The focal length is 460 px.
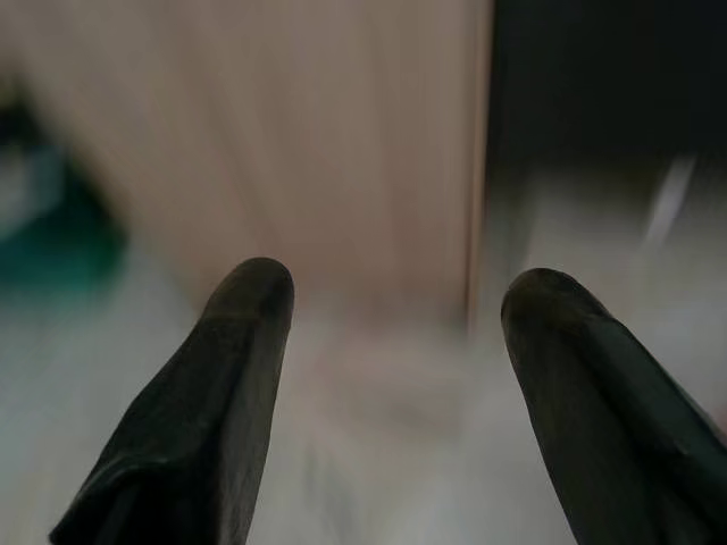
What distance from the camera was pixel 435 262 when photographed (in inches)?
30.60

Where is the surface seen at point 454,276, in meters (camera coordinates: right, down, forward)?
(0.151, 0.012, 0.799)

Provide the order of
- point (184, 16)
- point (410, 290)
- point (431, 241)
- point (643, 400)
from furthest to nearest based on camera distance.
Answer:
point (410, 290), point (431, 241), point (184, 16), point (643, 400)

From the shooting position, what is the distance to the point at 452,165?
0.599 meters

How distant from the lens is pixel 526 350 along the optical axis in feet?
0.316

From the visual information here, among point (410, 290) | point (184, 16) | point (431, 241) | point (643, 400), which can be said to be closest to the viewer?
point (643, 400)

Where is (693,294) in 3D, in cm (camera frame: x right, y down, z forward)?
(61.4, 4.8, 86.2)

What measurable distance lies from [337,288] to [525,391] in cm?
78.2

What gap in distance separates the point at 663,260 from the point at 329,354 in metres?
0.693

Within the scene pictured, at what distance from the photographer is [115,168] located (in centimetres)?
75.7

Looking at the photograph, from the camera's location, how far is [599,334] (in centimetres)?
7.3

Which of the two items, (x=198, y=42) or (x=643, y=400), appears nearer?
(x=643, y=400)

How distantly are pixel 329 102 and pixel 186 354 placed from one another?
0.531 m

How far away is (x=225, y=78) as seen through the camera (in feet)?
1.793

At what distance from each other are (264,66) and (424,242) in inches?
14.03

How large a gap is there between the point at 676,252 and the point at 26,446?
1336 millimetres

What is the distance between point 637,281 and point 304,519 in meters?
0.753

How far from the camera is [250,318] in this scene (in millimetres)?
74

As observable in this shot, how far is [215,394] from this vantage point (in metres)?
0.059

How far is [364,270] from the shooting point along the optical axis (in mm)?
819

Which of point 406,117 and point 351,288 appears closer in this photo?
point 406,117

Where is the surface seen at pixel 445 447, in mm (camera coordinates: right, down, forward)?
(132, 303, 779)

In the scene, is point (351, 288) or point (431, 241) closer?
point (431, 241)
